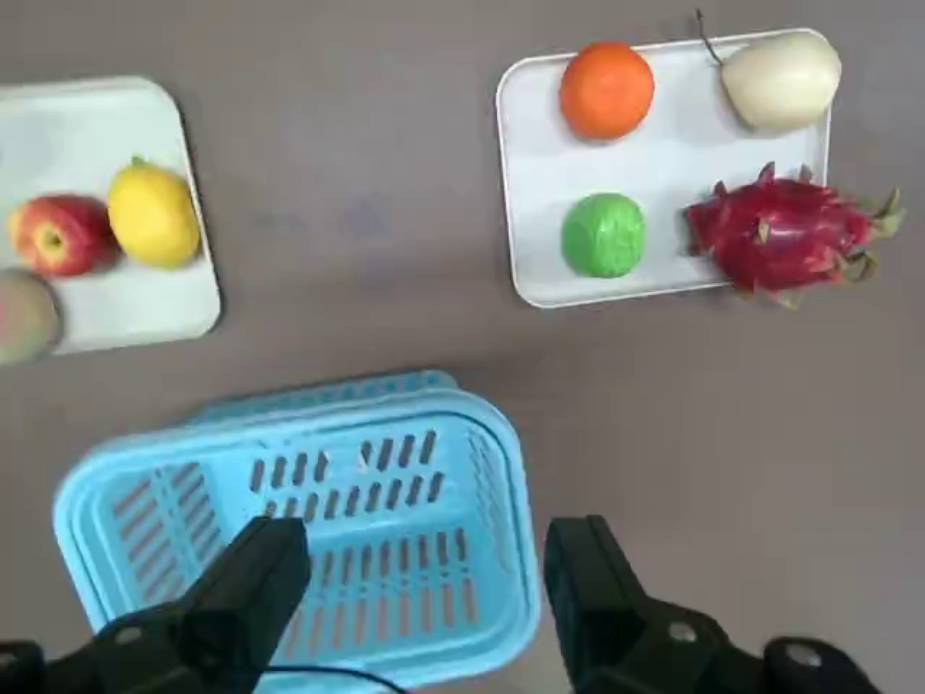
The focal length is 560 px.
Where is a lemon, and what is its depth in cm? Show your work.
Pixel: (153, 216)
Edge pixels: (136, 158), (167, 270)
Span in the image = sqrt((167 - 136)^2 + (270 - 158)^2) = 116 px
True span ≈ 9.0 cm
Distance from the camera = focal length * true span / span in the image = 560 * 9.0 / 116 = 43.4 cm
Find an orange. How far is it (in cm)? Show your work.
Pixel: (607, 90)
Edge pixels: (558, 91), (654, 91)
Span in the image = 654 - 558 = 96 px
True span ≈ 7.4 cm
Distance from the camera = focal length * true span / span in the image = 560 * 7.4 / 96 = 43.2 cm
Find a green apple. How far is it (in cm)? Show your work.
Pixel: (603, 236)
Edge pixels: (603, 193), (603, 278)
Span in the image = 278 - 193 = 85 px
True span ≈ 7.2 cm
Distance from the camera = focal length * true span / span in the image = 560 * 7.2 / 85 = 47.4 cm
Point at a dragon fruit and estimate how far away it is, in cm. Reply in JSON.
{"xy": [781, 236], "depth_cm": 45.3}
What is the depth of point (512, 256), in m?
0.523
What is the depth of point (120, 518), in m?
0.411
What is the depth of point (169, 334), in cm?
51.7
